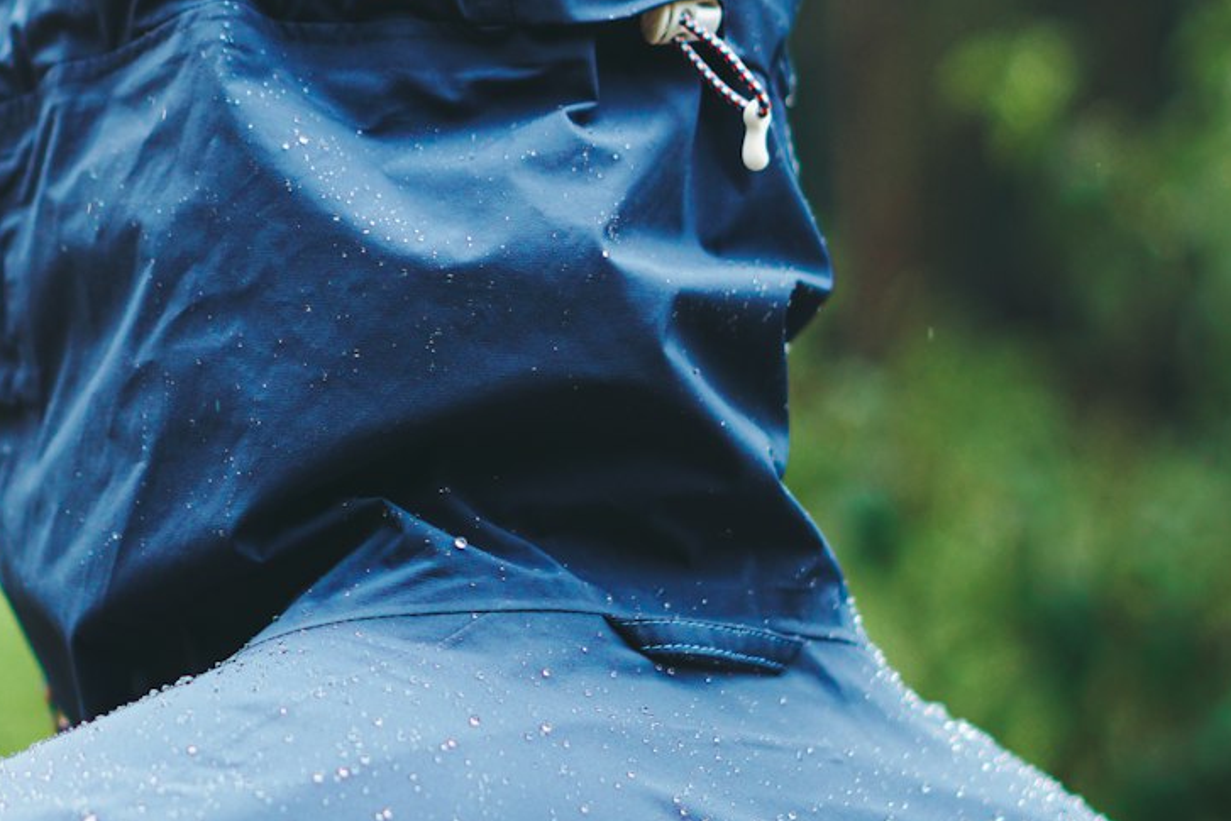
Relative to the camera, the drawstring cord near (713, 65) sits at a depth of 902 mm.
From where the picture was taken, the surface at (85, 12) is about 897 mm away.
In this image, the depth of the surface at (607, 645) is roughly 827 mm.
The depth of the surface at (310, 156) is 852 mm.
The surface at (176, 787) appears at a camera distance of 746 mm.
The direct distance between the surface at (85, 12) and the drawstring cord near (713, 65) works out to 173 mm.
